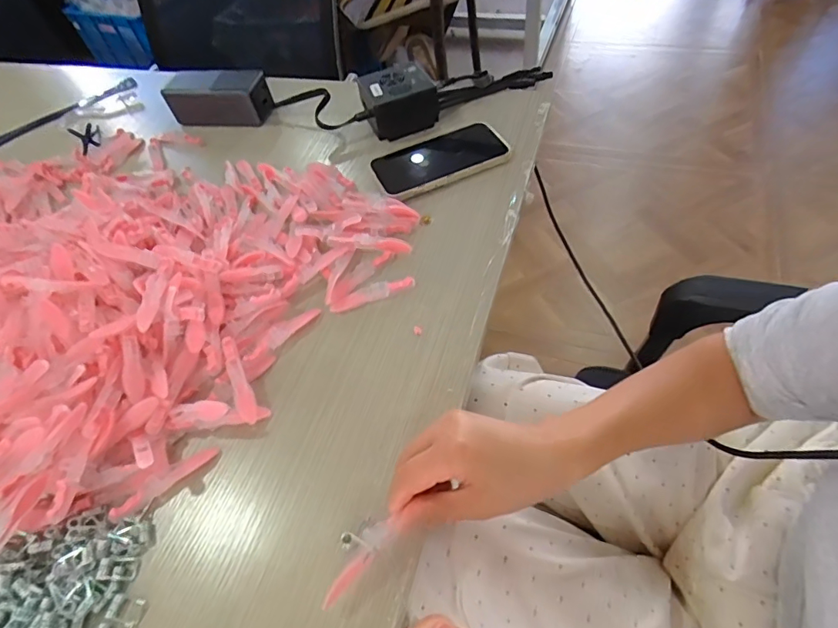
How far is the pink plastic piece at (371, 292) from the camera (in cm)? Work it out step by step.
Edge pixels: (329, 308), (413, 279)
Actual size: about 7.9 cm
Apparent size = sqrt((413 - 329)^2 + (308 - 279)^2) = 89 px
Focal length: about 480 px
Distance from the camera = focal length * actual size / apparent size = 480 * 7.9 / 89 = 42.6 cm
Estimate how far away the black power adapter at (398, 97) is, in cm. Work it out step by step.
Edge pixels: (365, 110), (436, 86)
Actual size: about 8.8 cm
Apparent size = sqrt((436 - 365)^2 + (110 - 86)^2) = 75 px
Distance from the camera = focal length * actual size / apparent size = 480 * 8.8 / 75 = 56.3 cm
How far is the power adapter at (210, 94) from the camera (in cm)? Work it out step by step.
Edge pixels: (162, 96), (272, 96)
Actual size: about 14.2 cm
Apparent size = 272 - 162 = 110 px
Distance from the camera = focal length * actual size / apparent size = 480 * 14.2 / 110 = 62.0 cm
